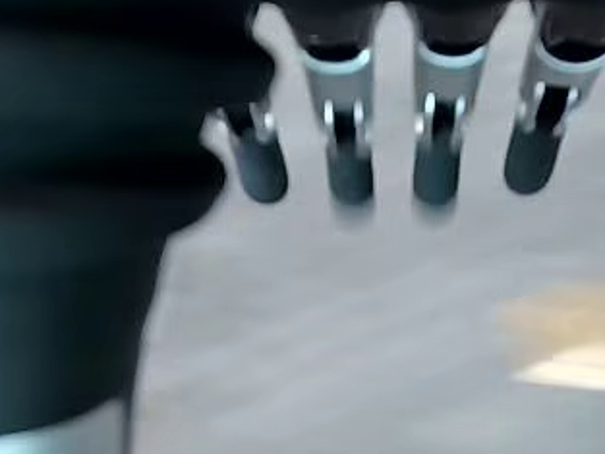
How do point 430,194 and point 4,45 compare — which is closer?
point 4,45

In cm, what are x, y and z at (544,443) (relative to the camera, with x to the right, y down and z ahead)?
(17.6, 15.8, 41.4)

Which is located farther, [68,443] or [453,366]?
[453,366]

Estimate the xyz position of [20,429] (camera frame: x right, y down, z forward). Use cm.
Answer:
(-2.9, 2.2, 6.8)

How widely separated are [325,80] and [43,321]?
10.1 centimetres

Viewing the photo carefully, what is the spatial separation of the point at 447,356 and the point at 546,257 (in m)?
0.111

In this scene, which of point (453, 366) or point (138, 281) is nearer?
point (138, 281)

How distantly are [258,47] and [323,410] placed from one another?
1.526 ft

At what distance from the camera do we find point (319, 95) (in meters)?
0.157

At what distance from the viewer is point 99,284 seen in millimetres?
65

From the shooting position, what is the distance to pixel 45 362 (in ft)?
0.216

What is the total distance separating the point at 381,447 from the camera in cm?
46.6

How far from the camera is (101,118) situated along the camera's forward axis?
0.059 metres

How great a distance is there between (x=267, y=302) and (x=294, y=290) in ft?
0.091

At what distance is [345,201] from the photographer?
7.43 inches

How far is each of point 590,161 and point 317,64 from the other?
0.400 meters

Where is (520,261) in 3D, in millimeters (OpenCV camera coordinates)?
(175, 27, 470)

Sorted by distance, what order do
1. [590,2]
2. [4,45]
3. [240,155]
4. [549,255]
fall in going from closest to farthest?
[4,45] → [590,2] → [240,155] → [549,255]

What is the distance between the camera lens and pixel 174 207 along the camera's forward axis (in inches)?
2.59

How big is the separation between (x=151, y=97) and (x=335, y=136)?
112 millimetres

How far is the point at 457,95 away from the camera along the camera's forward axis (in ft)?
0.501

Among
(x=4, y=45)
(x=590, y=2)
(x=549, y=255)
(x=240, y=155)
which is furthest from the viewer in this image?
(x=549, y=255)

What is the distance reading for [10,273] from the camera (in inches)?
2.38
